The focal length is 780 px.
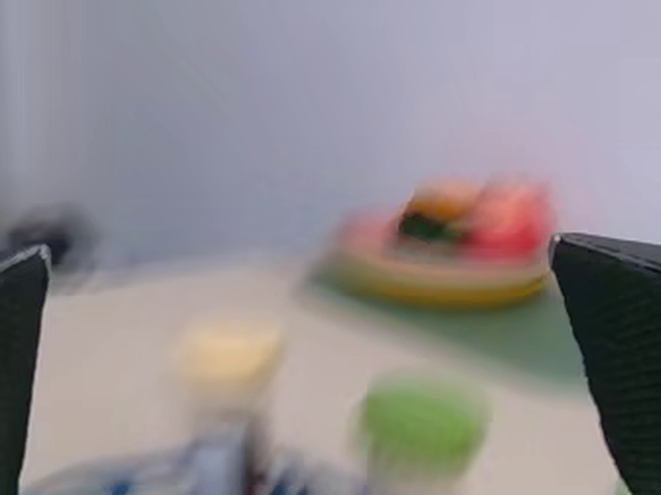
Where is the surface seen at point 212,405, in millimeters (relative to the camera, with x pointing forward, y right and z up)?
(244, -38, -50)

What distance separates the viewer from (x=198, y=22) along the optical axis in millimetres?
982

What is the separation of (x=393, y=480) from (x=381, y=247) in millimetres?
461

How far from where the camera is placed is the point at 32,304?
94 mm

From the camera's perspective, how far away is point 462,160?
758 millimetres

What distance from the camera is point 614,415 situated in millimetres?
94

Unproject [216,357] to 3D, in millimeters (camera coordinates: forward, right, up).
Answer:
(244, -36, -35)

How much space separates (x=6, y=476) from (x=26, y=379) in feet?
0.04

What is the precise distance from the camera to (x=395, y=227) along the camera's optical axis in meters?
0.73

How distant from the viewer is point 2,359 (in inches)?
3.22

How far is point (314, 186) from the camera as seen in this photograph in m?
0.89

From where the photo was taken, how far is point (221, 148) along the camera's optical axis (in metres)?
0.99

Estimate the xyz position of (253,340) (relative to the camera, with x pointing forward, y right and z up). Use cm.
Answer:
(25.7, -2.6, -3.1)

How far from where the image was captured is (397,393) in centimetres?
22.4
